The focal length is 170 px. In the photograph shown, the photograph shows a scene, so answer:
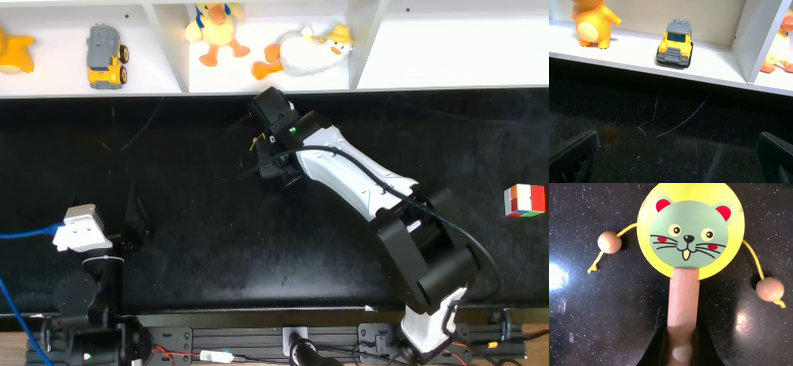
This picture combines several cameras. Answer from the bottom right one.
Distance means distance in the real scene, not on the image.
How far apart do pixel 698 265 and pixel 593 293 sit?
0.217ft

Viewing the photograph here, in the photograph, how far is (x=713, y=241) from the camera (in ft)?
0.252

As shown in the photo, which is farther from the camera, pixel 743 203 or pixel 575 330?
pixel 575 330

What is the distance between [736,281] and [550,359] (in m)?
0.132

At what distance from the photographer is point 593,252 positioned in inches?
3.89

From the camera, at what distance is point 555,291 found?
106 mm

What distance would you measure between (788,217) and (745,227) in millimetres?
20

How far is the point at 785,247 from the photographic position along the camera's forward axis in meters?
0.086

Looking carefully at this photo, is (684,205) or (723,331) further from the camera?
(723,331)

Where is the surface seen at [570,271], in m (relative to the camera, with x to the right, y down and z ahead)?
(-0.060, -0.002, 0.102)

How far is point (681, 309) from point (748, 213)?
0.057 m

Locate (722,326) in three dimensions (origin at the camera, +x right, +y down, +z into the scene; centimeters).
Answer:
(2.9, 2.9, 9.8)

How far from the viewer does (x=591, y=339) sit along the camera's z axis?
11.0 cm

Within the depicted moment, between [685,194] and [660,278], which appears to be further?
[660,278]

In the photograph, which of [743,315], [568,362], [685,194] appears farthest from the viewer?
[568,362]

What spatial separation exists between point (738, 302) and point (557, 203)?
0.114 metres

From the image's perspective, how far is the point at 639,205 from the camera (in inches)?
3.57

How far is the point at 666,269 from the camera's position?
81 millimetres

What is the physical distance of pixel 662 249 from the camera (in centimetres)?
7.9

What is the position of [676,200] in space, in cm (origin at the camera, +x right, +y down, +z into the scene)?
(0.2, -3.2, 7.5)

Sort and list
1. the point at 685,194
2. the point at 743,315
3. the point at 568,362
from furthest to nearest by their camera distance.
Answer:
the point at 568,362
the point at 743,315
the point at 685,194

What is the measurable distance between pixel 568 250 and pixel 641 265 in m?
0.044

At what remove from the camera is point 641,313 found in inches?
4.02
